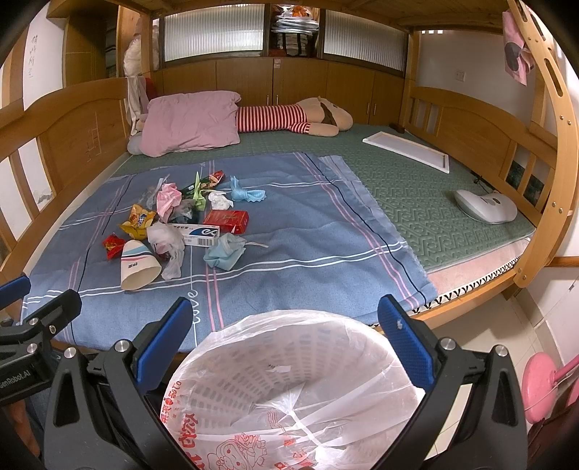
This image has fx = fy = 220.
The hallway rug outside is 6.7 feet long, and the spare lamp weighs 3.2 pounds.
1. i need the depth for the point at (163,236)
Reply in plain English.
Maybe 37.2 cm.
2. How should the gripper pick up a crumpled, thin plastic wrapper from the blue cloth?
Pinch it gently from above.
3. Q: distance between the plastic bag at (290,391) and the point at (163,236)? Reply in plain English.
They're about 38.4 cm apart.
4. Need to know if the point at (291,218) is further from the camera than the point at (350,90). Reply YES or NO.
NO
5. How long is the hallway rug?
The hallway rug is 6.7 feet long.
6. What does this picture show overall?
A robot's or hand-held device's grippers face a wooden-framed bed with assorted small items on a blue cloth and a lined bin in front.
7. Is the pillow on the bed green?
No, it is pink.
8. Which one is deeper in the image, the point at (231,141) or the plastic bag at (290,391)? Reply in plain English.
Farther: the point at (231,141)
